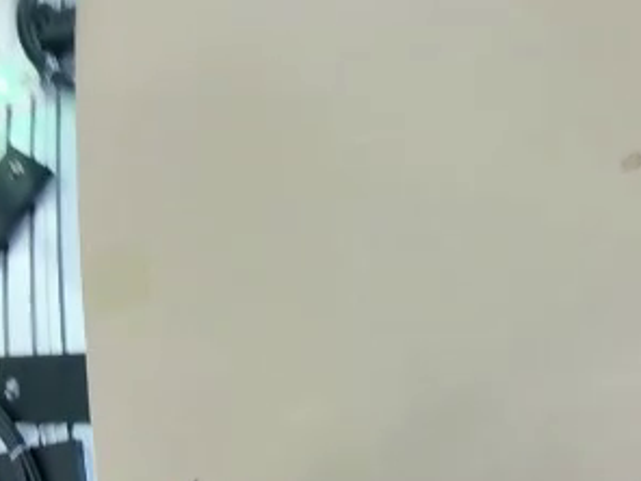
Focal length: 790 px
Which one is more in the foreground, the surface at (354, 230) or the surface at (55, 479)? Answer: The surface at (354, 230).
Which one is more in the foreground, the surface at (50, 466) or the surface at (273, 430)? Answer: The surface at (273, 430).
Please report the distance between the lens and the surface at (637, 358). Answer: I'd say 38.8 centimetres.
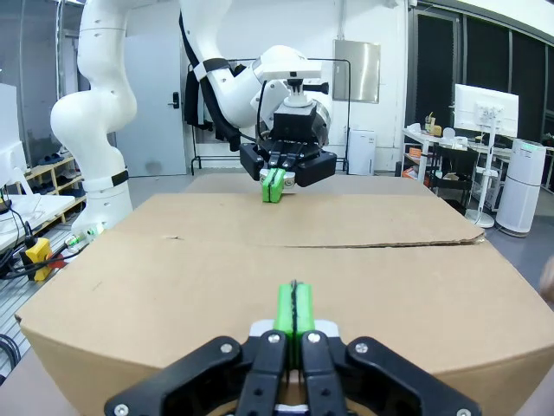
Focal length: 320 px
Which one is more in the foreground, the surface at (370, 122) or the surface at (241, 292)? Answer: The surface at (241, 292).
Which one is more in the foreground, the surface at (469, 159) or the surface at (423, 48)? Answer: The surface at (469, 159).
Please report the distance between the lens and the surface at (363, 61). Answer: I'd say 299.2 centimetres.
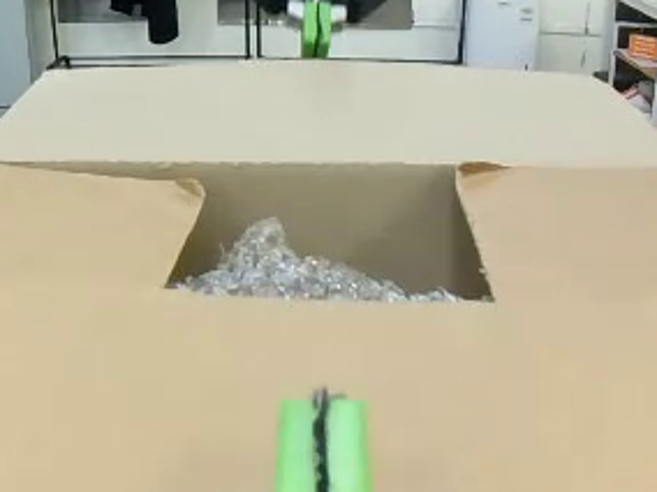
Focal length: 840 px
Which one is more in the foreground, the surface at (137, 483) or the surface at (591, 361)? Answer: The surface at (137, 483).
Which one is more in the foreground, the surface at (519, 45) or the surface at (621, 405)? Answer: The surface at (621, 405).
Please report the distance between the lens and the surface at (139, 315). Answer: I'd say 20.8 centimetres.
